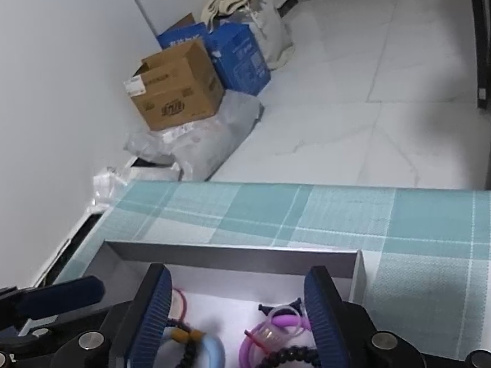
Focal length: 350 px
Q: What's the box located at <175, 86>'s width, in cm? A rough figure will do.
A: From the image, the width of the box located at <175, 86> is estimated at 29 cm.
